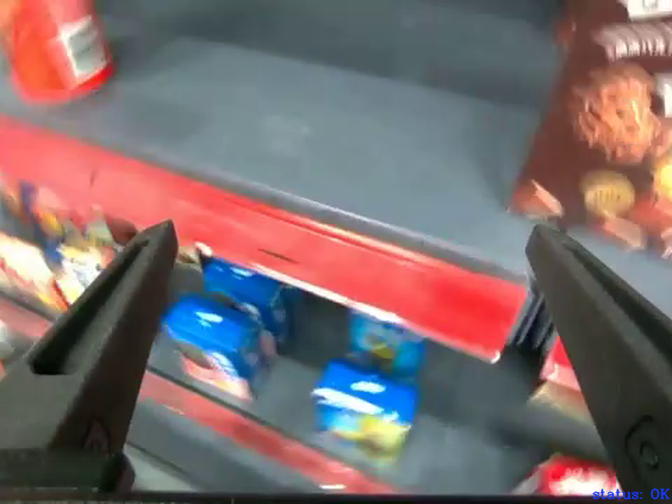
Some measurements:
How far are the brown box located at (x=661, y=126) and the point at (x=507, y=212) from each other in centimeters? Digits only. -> 7.9
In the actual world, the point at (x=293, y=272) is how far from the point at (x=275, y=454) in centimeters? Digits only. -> 42.5
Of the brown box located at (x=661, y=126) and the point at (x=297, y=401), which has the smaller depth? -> brown box located at (x=661, y=126)
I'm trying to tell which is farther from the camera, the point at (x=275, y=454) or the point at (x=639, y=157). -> point at (x=275, y=454)
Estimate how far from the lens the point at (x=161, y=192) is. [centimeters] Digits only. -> 27.2
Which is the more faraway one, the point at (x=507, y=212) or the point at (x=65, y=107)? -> point at (x=65, y=107)
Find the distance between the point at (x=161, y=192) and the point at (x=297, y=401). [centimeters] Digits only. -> 40.7
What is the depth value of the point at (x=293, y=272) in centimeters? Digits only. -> 26.2
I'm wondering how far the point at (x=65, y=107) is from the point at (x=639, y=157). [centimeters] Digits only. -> 34.1
